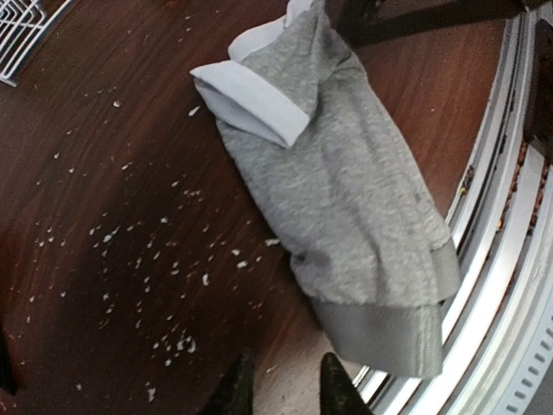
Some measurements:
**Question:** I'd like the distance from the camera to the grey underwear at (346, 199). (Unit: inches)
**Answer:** 5.3 inches from the camera.

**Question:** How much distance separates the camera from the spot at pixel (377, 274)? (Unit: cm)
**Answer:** It's roughly 12.4 centimeters from the lens.

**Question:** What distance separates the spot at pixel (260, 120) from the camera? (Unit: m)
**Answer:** About 0.148 meters.

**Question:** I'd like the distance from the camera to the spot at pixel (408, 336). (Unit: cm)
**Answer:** Roughly 11.4 centimeters from the viewpoint.

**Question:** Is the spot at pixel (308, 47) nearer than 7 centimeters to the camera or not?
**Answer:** No

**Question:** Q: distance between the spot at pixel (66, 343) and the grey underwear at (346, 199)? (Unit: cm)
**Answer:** I get 22.0 centimeters.

